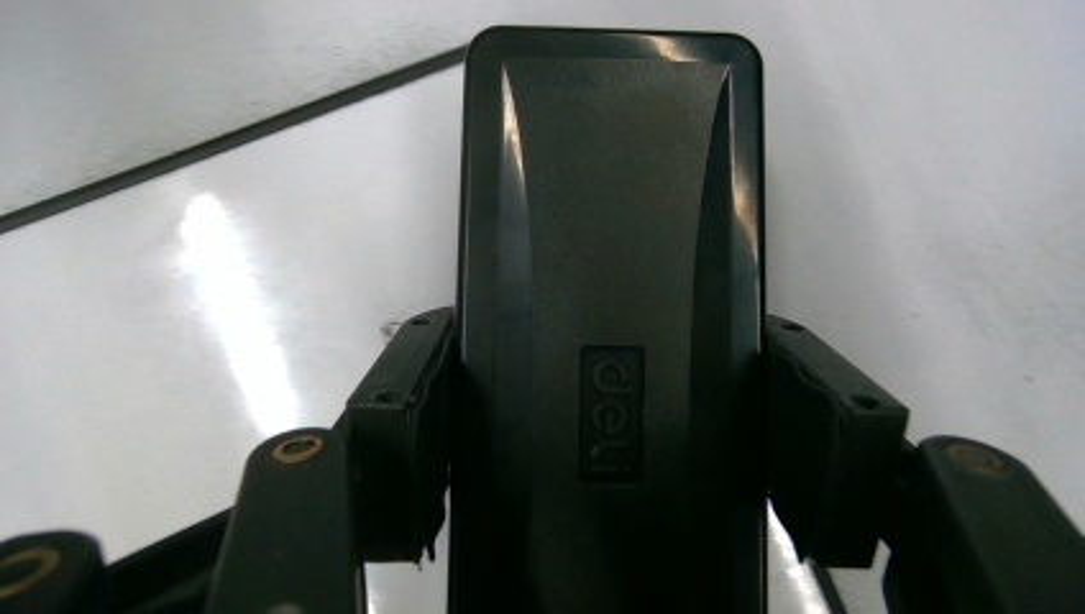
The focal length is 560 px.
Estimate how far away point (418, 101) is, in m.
0.12
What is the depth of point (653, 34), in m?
0.08
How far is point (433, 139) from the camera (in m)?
0.12
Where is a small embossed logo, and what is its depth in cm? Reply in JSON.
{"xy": [612, 364], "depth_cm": 7.5}
